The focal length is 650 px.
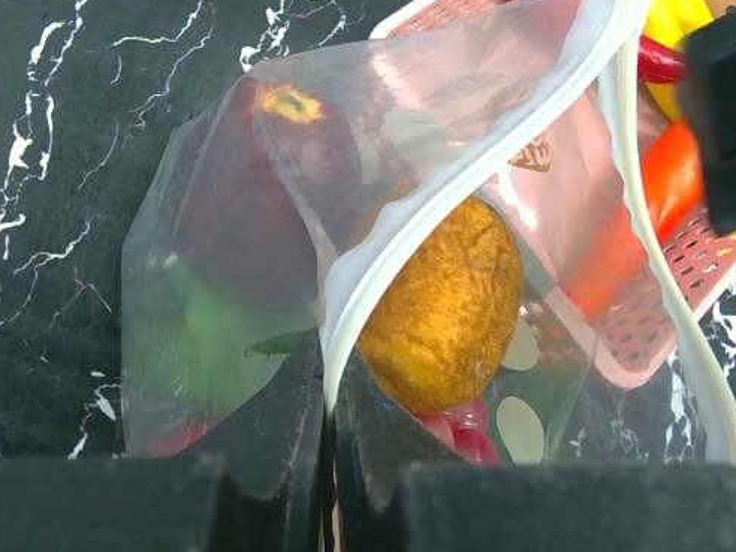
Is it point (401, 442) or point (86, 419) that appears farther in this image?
point (86, 419)

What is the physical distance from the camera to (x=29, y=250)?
30.1 cm

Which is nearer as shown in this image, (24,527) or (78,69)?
(24,527)

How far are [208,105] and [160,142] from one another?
1.33 inches

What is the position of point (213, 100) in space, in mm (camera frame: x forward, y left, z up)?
(345, 84, 94)

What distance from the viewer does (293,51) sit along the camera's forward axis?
0.365 meters

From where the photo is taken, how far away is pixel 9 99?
30.8 cm

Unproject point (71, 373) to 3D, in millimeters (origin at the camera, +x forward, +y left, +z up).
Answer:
(300, 141, -46)

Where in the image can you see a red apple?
[241, 195]

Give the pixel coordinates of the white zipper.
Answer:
(465,178)

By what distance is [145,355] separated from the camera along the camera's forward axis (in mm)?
285

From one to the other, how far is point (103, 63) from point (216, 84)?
0.190 ft

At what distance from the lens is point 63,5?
0.325m

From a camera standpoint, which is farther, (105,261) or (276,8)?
(276,8)

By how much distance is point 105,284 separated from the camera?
311 millimetres

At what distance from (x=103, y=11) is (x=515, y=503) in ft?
1.197

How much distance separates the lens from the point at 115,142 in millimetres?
323

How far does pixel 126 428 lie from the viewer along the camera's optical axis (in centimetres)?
30.1

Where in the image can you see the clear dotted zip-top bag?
(211, 284)

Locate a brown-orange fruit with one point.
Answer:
[445, 301]
